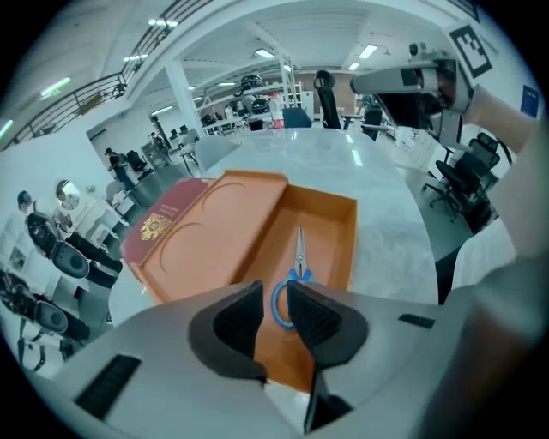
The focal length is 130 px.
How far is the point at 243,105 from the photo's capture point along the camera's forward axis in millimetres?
2038

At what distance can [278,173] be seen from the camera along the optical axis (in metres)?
0.212

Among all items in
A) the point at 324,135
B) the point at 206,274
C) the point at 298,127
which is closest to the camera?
the point at 206,274

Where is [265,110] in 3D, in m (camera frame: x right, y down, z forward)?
(-0.157, -1.809, 1.792)

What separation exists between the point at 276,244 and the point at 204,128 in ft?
10.361

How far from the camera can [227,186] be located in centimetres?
23.2

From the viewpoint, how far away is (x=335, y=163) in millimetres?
373

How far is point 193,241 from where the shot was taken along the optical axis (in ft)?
0.532

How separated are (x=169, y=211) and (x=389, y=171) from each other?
629mm

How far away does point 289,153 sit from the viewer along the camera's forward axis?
0.463 metres

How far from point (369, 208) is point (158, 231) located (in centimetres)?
45.0

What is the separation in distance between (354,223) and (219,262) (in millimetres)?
178

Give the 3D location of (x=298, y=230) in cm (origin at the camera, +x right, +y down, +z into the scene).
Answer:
(4.1, 2.1, 22.4)

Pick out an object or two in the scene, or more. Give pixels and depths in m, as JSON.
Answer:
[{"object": "scissors", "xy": [298, 256], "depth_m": 0.189}]

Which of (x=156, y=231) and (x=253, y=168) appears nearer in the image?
(x=156, y=231)

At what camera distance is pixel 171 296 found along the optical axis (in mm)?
115

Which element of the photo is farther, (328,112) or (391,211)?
(328,112)

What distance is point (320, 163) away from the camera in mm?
382
